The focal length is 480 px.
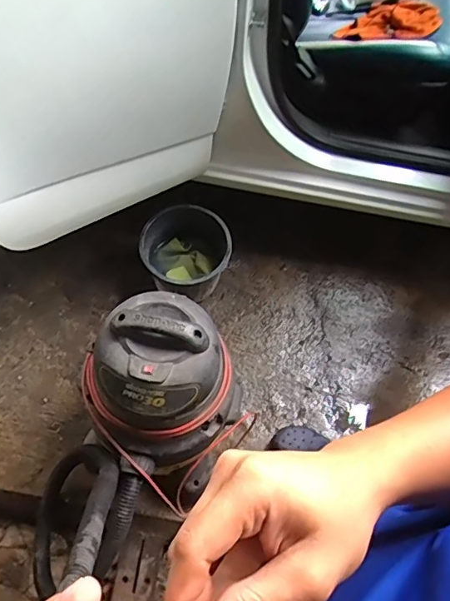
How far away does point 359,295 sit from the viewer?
1.748 metres

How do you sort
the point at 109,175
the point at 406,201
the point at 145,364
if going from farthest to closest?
1. the point at 406,201
2. the point at 109,175
3. the point at 145,364

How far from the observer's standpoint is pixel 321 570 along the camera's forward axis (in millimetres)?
249

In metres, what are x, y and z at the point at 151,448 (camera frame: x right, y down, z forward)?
(-0.157, 0.314, 1.034)

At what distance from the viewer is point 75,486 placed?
132.7cm

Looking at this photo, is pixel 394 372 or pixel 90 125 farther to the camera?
pixel 394 372

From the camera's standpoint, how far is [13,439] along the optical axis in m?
1.385

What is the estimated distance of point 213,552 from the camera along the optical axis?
0.239 meters

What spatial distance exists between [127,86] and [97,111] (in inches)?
3.56

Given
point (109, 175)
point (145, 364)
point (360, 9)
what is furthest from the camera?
point (360, 9)

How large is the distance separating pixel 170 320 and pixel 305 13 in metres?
0.789

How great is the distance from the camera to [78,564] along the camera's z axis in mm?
713

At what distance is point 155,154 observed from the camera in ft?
4.208

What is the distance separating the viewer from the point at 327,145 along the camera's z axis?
149.9 cm

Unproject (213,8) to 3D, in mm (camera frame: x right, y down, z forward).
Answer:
(-24, -589, 952)

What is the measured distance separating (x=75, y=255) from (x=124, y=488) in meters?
0.851

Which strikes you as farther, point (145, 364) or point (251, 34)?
point (251, 34)

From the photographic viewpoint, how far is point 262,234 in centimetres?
165.4

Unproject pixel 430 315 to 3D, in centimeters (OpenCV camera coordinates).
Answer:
(73.6, 5.1, 174.5)

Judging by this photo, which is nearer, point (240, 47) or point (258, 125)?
point (240, 47)

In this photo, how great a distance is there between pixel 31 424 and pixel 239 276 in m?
0.804

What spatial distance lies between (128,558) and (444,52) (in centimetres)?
176.9

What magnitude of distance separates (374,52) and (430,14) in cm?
19.1
